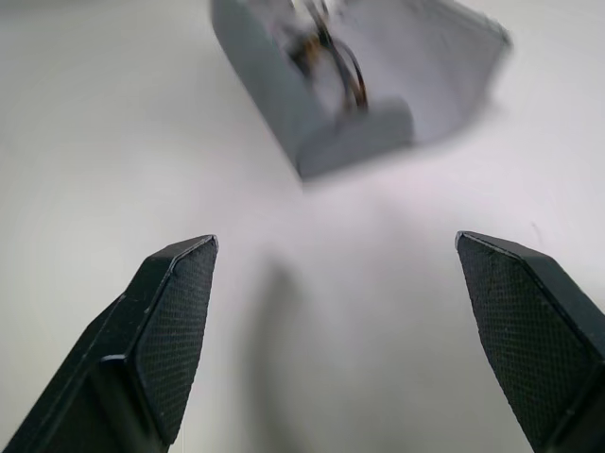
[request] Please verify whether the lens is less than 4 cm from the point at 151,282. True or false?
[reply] False.
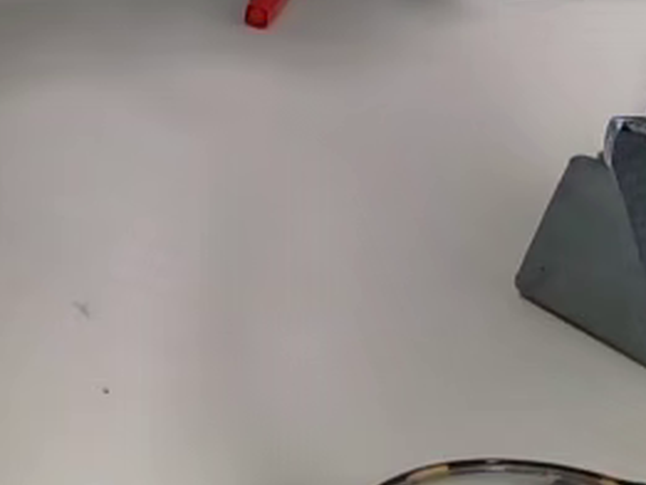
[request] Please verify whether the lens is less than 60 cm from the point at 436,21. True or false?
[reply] True.
